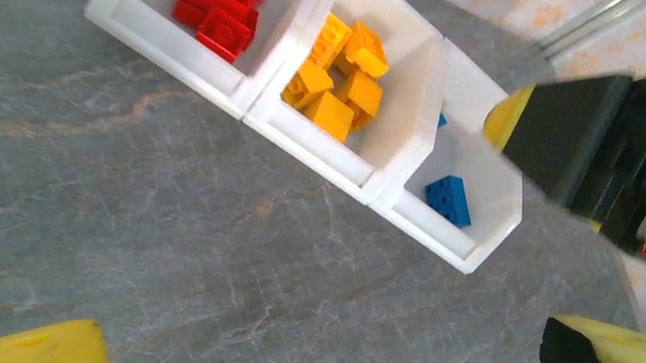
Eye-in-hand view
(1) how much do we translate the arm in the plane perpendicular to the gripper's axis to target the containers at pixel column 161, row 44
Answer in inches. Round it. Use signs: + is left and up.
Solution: 4, 1
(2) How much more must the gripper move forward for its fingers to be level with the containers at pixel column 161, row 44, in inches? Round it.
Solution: 9
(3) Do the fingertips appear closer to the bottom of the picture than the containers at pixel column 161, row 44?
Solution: yes
